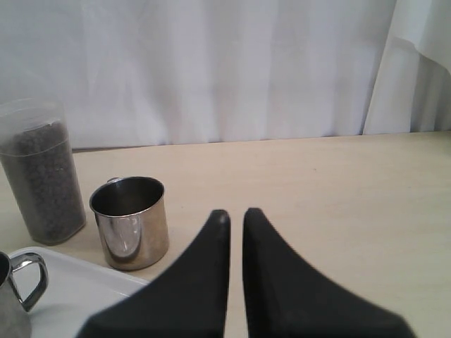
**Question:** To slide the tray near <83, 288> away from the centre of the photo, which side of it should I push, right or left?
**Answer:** Right.

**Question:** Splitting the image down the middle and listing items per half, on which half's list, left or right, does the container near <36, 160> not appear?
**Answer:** Right.

